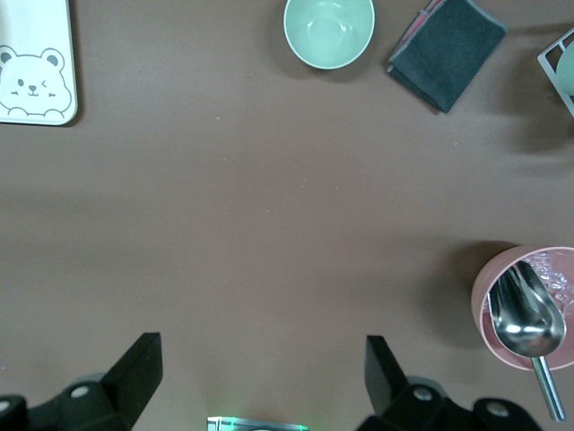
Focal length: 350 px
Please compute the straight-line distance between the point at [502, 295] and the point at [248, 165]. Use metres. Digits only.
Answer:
0.44
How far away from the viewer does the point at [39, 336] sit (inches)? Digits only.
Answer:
24
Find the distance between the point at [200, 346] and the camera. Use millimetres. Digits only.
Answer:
618
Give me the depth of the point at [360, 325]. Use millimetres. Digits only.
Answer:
601
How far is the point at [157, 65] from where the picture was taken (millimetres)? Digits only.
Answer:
518
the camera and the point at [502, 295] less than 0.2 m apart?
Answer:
No.
